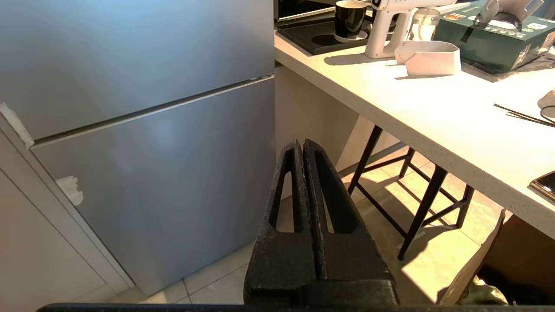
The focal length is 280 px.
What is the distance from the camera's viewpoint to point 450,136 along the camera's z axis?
0.518 meters

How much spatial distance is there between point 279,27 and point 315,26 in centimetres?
12.6

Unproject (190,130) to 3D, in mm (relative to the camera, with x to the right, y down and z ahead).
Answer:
(-247, -71, 801)

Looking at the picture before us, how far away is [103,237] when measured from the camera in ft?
2.779

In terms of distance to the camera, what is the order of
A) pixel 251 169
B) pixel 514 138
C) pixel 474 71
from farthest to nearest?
pixel 251 169, pixel 474 71, pixel 514 138

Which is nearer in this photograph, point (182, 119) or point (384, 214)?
point (182, 119)

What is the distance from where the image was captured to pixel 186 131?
79.5 cm

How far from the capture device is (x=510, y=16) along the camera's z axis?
72.6 centimetres

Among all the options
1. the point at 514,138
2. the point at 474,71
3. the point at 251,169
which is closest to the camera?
the point at 514,138

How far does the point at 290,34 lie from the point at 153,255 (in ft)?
2.977

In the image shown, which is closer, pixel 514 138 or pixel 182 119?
pixel 514 138

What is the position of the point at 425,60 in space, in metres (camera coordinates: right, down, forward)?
(0.357, -0.230, 0.679)

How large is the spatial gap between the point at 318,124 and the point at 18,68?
0.958 metres

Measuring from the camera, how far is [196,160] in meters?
0.872

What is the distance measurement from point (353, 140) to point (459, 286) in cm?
77.7

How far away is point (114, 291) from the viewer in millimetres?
1140

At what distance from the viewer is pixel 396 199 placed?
1542 millimetres

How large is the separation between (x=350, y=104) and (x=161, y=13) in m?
0.459

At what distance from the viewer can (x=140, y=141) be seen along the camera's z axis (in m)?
0.736

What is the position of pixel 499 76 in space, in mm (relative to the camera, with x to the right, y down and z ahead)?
(552, -196, 695)

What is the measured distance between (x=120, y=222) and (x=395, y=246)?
1157mm

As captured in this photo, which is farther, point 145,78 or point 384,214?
point 384,214

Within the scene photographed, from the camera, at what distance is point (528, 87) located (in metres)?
0.653
